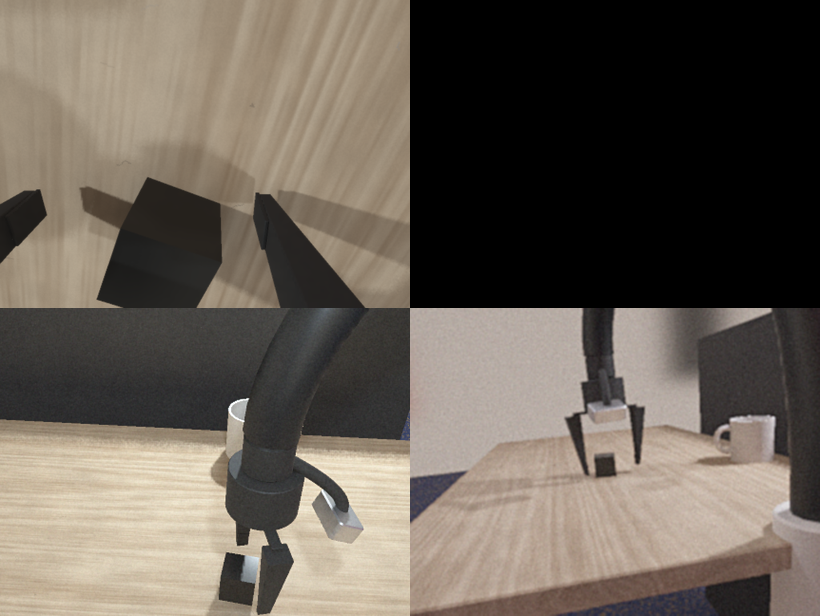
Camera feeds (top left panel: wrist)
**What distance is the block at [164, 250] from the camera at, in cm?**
Roughly 9.8 cm

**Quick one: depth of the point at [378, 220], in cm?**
Roughly 13.6 cm

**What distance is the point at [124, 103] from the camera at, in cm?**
Roughly 11.8 cm

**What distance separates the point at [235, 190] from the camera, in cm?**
Roughly 13.3 cm

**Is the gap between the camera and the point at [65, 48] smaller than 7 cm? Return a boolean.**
False

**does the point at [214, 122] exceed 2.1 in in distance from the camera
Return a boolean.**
True

